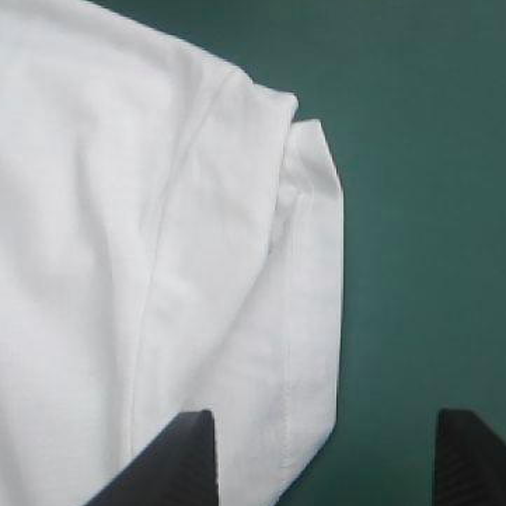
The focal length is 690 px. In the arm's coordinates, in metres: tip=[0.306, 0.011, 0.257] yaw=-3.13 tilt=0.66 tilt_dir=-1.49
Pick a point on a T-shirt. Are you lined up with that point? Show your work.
T-shirt: pixel (104, 216)
Where the gripper would land, going straight down: (335, 479)
Offset right in the picture ~ -0.110 m
Offset up in the picture ~ 0.117 m
Picture right, in the arm's axes = (cos(yaw), sin(yaw)) = (cos(-3.13), sin(-3.13)) = (-1.000, -0.012)
Picture up, in the arm's axes = (-sin(yaw), cos(yaw)) = (0.012, -1.000)
Move = offset right * picture right + offset up * picture up = -0.110 * (-1.000, -0.012) + 0.117 * (0.012, -1.000) = (0.111, -0.116) m
Target = tip + move = (0.306, 0.011) + (0.111, -0.116) = (0.417, -0.105) m
Length of the move = sqrt(0.111**2 + (-0.116)**2) = 0.161 m
Lined up (within 0.02 m)? 0.161 >= 0.02, so no
